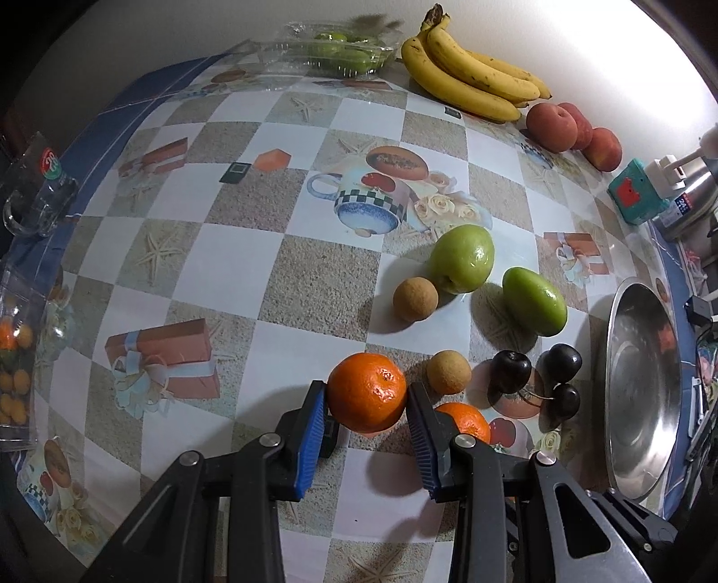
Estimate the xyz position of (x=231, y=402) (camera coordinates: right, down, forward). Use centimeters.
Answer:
(-7.6, 5.0, 14.1)

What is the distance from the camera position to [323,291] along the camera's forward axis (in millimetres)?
167

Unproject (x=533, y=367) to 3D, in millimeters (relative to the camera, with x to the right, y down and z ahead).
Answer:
(124, 37, 171)

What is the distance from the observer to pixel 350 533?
126mm

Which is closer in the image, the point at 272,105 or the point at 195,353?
the point at 195,353

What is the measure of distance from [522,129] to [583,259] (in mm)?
204

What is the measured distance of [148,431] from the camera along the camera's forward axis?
126mm

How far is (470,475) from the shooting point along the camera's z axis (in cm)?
6.4

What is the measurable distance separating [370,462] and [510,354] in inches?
4.18

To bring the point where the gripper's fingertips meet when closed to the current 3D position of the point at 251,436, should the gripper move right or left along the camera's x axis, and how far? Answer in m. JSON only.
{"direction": "left", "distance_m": 0.063}

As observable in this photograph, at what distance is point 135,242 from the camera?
15.9cm

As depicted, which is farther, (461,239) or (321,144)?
(321,144)

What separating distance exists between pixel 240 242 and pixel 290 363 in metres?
0.089

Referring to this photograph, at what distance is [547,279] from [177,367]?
28.3 centimetres

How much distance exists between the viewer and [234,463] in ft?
0.219

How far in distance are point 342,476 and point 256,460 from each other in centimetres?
8.5

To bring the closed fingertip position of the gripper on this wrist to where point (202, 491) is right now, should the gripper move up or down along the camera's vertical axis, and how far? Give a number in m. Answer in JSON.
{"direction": "down", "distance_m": 0.017}

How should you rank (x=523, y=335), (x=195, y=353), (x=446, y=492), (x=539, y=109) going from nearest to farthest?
1. (x=446, y=492)
2. (x=195, y=353)
3. (x=523, y=335)
4. (x=539, y=109)

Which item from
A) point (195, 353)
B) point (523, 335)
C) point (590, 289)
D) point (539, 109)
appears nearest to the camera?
point (195, 353)

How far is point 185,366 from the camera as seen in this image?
14.2cm

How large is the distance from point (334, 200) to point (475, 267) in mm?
109

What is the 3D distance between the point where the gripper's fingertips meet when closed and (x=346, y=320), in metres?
0.047

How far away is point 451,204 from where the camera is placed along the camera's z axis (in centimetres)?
20.0

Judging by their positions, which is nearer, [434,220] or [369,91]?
[434,220]

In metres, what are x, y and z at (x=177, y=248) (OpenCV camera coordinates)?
(-0.136, -0.049, 0.163)

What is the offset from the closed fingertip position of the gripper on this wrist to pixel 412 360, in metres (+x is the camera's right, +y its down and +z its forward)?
(0.030, -0.008, 0.032)

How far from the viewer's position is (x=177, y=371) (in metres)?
0.141
